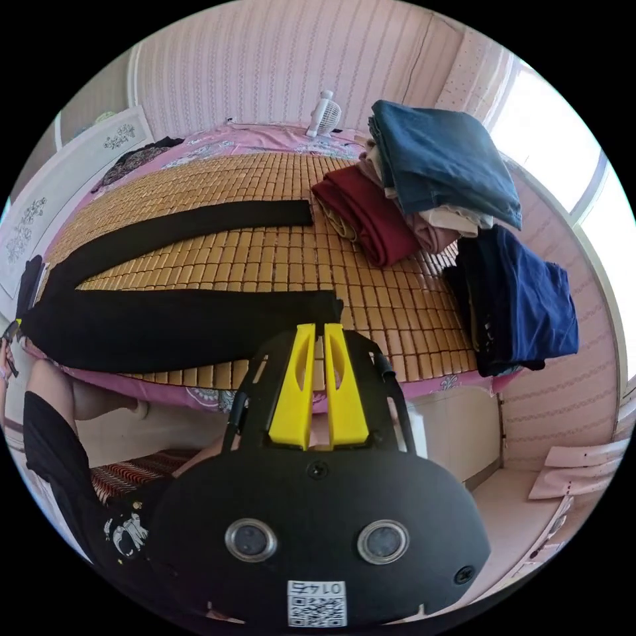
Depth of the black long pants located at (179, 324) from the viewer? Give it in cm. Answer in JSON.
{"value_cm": 24.9}

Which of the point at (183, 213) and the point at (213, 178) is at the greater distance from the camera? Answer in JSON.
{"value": "point at (213, 178)"}

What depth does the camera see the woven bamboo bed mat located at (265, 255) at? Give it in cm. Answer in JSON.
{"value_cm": 33.7}

